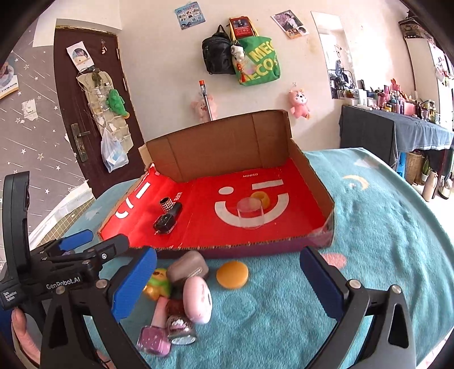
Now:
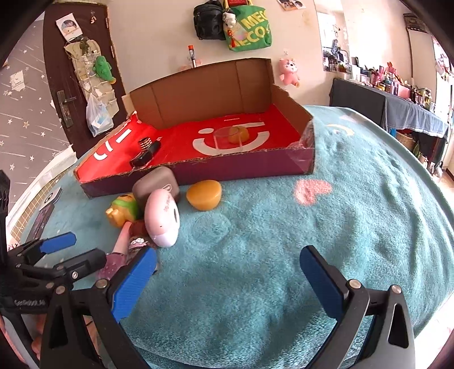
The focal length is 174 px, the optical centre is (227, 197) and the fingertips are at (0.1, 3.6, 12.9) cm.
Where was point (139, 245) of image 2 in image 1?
[180, 327]
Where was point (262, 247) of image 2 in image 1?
[283, 324]
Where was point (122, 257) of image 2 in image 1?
[162, 331]
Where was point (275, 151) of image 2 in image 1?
[297, 239]
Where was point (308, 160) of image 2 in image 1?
[327, 238]
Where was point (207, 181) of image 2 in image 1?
[234, 263]
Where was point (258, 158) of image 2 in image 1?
[281, 244]
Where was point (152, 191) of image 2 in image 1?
[186, 277]
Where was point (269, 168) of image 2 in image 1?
[291, 248]
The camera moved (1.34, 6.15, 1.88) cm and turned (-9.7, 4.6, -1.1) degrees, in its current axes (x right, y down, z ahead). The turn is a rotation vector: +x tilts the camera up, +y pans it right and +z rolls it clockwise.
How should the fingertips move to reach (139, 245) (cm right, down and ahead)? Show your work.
Same point in image 1: (180, 327)
Lens distortion: too large to triangulate
Estimated depth ≈ 12.6 cm
Right of the camera ≈ -7.2 cm
Down from the camera ≈ 4.0 cm
Offset = (right, down, depth) − fingertips = (-7.2, 4.0, 12.6) − (0.1, 3.6, 12.9) = (-7.3, 0.4, -0.3) cm
Between the fingers? no
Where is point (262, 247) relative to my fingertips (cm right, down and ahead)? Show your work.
Same point in image 1: (283, 324)
Lens distortion: too large to triangulate
Estimated depth ≈ 13.7 cm
Right of the camera ≈ 2.9 cm
Down from the camera ≈ 4.1 cm
Offset = (right, down, depth) − fingertips = (2.9, 4.1, 13.7) − (0.1, 3.6, 12.9) = (2.8, 0.5, 0.8) cm
Between the fingers? maybe
